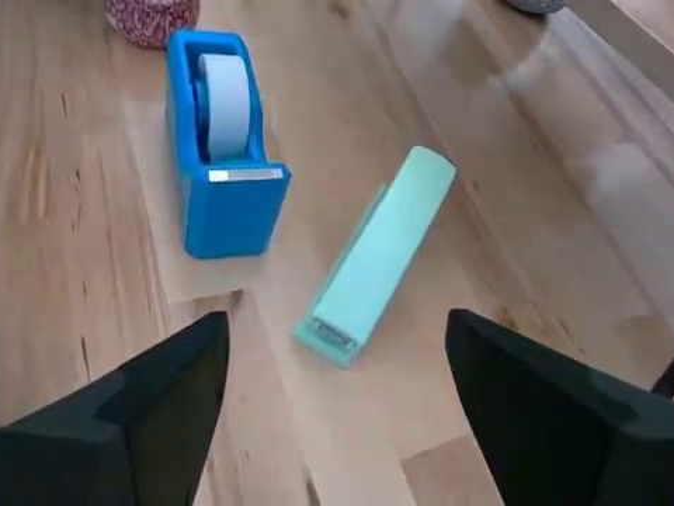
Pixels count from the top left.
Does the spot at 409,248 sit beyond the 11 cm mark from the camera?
Yes.
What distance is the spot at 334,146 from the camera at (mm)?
It's 309 mm away.
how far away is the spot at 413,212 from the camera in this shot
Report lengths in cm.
Around 23.8 cm.
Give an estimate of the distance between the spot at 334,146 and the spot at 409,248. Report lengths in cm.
Around 11.1 cm.
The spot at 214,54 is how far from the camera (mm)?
Looks like 227 mm.
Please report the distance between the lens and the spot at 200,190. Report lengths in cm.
Roughly 19.2 cm.
